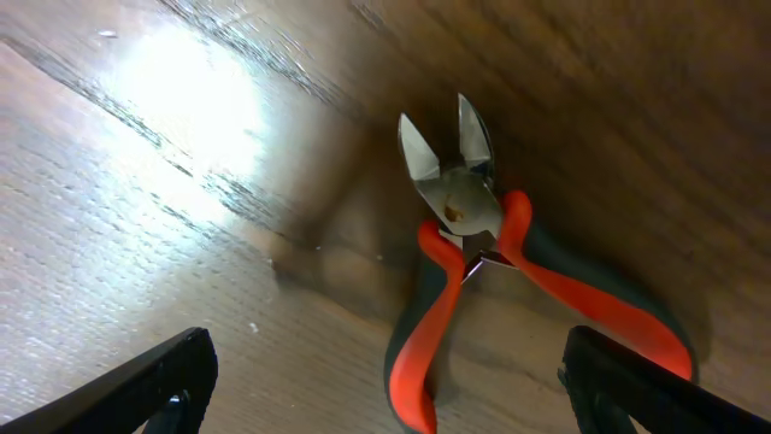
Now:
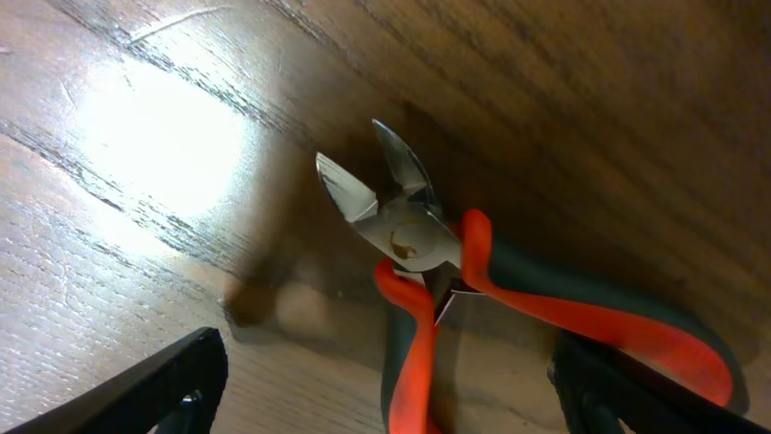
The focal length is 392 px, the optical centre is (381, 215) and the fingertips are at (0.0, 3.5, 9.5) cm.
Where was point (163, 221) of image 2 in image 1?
[226, 186]
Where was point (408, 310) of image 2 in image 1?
[443, 266]
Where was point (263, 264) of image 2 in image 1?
[311, 228]
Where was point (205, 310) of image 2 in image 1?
[255, 270]
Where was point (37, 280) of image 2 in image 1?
[111, 238]
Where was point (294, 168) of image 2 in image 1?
[348, 141]
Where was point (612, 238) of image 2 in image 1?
[627, 212]
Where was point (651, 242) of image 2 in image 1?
[662, 217]
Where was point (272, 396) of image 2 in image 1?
[309, 354]
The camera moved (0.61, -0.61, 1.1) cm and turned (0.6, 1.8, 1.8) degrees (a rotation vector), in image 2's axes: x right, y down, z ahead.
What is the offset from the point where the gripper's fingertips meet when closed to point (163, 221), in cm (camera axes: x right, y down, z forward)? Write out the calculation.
Same point in image 1: (226, 186)
Lens distortion: small
Corrected for the turn = (226, 186) rotated by (-0.6, -1.8, -1.8) degrees = (211, 195)
Shift in x = 211 − 163 = 48 px
Pixels from centre = 211 − 381 = -170 px
Depth = (focal length × move right − pixels from centre × move ahead) ÷ shift = (392 × 0.61 − (-170) × 1.1) ÷ 48 = (239.12 − (-187)) ÷ 48 = 426.12 ÷ 48 = 8.9 cm
Right of the camera = (x − centre x) × depth ÷ focal length = (163 − 381) × 8.9 ÷ 392 = -4.9 cm
Down from the camera = (y − centre y) × depth ÷ focal length = (221 − 215) × 8.9 ÷ 392 = 0.1 cm
From the fingertips = (right, down, depth) − fingertips = (-4.9, 0.1, 8.9) − (0.0, 3.5, 9.5) = (-4.9, -3.4, -0.6) cm
Between the fingers? no
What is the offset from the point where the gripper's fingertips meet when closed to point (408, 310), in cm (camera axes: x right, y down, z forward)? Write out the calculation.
Same point in image 1: (443, 266)
Lens distortion: small
Corrected for the turn = (443, 266) rotated by (-0.6, -1.8, -1.8) degrees = (432, 268)
Shift in y = 268 − 310 = -42 px
Pixels from centre = 268 − 215 = 53 px
Depth = (focal length × move down − pixels from centre × move ahead) ÷ shift = (392 × (-0.61) − 53 × 1.1) ÷ (-42) = (-239.12 − 58.3) ÷ (-42) = -297.42 ÷ (-42) = 7.1 cm
Right of the camera = (x − centre x) × depth ÷ focal length = (408 − 381) × 7.1 ÷ 392 = 0.5 cm
Down from the camera = (y − centre y) × depth ÷ focal length = (310 − 215) × 7.1 ÷ 392 = 1.7 cm
From the fingertips = (right, down, depth) − fingertips = (0.5, 1.7, 7.1) − (0.0, 3.5, 9.5) = (0.5, -1.8, -2.4) cm
Between the fingers? no
